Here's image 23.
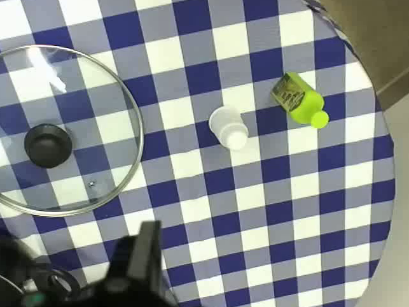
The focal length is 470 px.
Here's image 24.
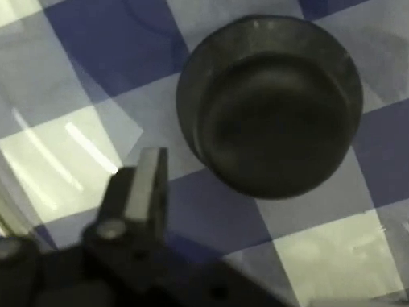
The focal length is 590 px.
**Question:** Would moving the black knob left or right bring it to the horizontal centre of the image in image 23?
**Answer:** right

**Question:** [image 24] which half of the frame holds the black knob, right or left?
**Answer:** right

